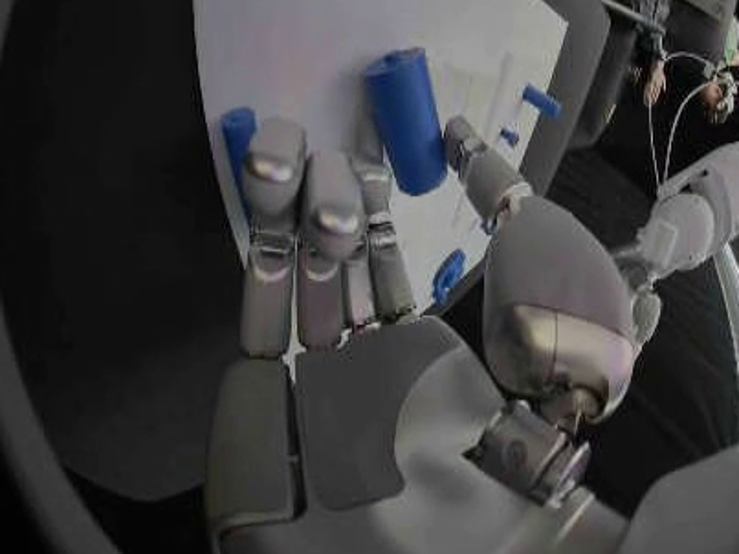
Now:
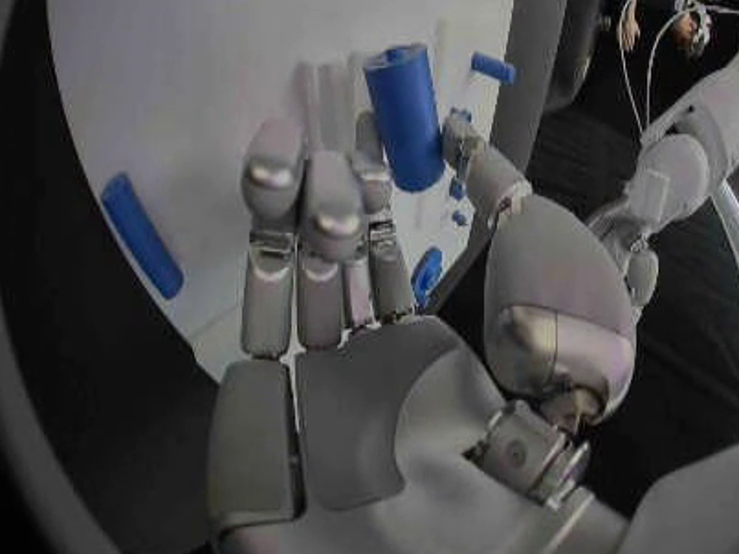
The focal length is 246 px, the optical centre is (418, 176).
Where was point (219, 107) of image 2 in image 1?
[340, 79]
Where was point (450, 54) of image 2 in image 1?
[508, 83]
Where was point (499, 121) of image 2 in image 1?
[530, 150]
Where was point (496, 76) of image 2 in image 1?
[540, 107]
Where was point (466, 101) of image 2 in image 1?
[512, 125]
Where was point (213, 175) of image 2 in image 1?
[320, 136]
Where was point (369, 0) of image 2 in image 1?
[463, 25]
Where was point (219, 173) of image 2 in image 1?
[324, 135]
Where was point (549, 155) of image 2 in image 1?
[565, 191]
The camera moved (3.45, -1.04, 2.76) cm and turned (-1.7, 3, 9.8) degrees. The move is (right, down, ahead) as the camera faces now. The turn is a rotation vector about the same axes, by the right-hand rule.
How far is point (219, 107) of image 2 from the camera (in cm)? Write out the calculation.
Same point in image 1: (340, 79)
Lens distortion: too large to triangulate
Depth by eye ≈ 8.3 cm
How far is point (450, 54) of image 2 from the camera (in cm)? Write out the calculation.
Same point in image 1: (508, 83)
Lens distortion: too large to triangulate
Depth by eye ≈ 19.3 cm
